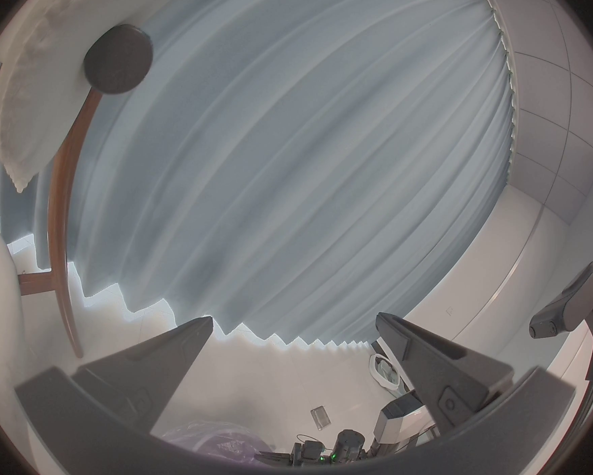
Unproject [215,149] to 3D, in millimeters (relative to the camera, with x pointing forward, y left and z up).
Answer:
(315, 168, 183)

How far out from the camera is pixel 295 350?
0.987 m

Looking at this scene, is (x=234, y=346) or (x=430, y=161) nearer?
(x=430, y=161)

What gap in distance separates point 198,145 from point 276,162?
0.206 meters

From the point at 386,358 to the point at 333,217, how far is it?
209.6 centimetres

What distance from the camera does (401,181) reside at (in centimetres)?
64.0

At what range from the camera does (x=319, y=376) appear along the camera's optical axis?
92.9 cm

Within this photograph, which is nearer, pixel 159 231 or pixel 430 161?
pixel 159 231

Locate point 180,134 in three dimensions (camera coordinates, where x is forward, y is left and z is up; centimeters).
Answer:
(31.1, 26.1, 23.2)

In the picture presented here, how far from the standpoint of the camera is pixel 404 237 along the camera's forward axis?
2.601 ft

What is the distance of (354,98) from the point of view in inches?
15.45

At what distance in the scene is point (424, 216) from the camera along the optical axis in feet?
2.493

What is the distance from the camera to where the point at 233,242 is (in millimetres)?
490

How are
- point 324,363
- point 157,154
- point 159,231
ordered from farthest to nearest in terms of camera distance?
1. point 324,363
2. point 159,231
3. point 157,154

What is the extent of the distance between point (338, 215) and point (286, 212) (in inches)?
8.44

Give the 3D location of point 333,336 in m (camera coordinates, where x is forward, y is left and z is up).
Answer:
(1.194, -0.278, -0.740)

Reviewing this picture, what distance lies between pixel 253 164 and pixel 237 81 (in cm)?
20.4

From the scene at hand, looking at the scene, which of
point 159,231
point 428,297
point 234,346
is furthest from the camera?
point 428,297

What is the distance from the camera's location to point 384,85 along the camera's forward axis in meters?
0.366

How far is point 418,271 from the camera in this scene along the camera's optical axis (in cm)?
110.9

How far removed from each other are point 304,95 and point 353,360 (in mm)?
1829

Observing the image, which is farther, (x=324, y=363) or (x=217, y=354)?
(x=324, y=363)

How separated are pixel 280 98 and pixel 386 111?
0.293 metres
